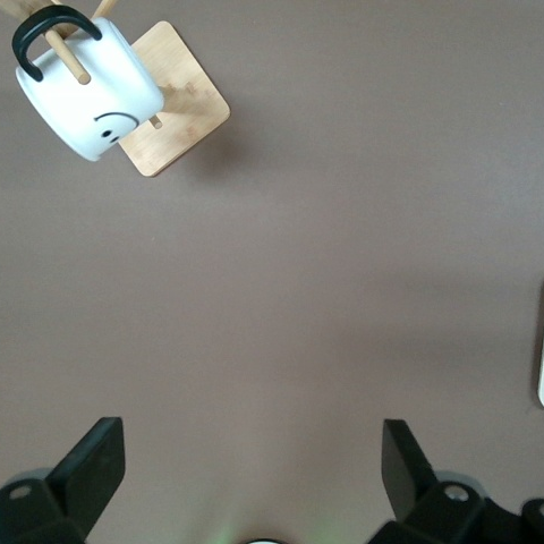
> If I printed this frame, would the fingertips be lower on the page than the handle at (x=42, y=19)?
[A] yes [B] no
[A]
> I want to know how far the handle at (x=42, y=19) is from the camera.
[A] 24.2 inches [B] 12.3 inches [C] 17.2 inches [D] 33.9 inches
[B]
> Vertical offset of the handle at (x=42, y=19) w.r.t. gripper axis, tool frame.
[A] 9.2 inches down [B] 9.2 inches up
[B]
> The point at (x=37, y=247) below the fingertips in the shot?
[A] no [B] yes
[A]
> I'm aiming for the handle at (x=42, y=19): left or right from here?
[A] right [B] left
[B]
